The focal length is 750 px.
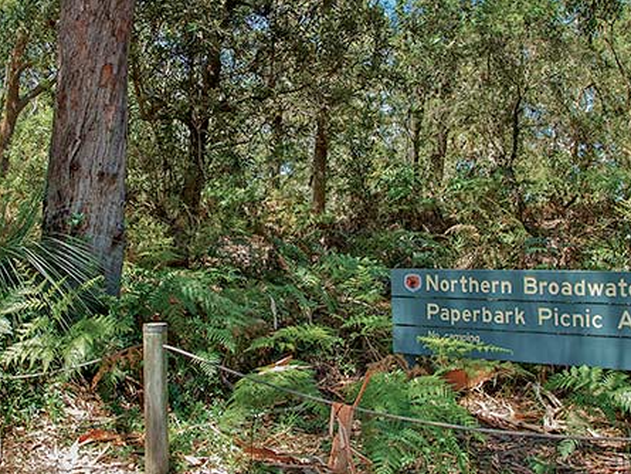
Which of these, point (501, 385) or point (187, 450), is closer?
point (187, 450)

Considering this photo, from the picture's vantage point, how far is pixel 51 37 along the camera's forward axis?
11.2 m

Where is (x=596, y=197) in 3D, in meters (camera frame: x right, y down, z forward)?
(3.49, -0.49, 9.69)

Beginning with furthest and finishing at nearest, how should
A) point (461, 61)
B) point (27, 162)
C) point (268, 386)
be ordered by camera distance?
point (27, 162) > point (461, 61) > point (268, 386)

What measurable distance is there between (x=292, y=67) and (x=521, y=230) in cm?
378

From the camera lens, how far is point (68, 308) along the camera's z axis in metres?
5.40

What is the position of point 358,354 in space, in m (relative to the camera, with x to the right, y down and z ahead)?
(0.37, 1.03, 6.71)

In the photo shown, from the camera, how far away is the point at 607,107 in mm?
11176

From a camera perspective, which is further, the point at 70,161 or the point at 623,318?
the point at 70,161

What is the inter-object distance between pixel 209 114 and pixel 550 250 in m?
4.58

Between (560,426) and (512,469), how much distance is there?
3.23ft

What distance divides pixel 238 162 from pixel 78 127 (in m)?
4.61

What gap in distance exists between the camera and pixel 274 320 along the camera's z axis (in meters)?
6.38

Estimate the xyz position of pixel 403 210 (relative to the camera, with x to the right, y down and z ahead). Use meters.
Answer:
(1.21, -0.37, 10.58)

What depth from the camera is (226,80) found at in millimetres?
10082

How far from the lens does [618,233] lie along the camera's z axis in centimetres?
870

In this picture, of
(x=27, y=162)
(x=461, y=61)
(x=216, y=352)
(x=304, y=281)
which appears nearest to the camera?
(x=216, y=352)

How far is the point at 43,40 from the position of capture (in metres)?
11.6

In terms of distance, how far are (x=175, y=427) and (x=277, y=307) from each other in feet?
6.74

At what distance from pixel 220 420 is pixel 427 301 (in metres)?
1.95

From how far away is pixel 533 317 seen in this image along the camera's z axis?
524cm

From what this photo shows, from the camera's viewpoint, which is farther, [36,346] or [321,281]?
[321,281]

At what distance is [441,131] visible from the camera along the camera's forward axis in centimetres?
1132
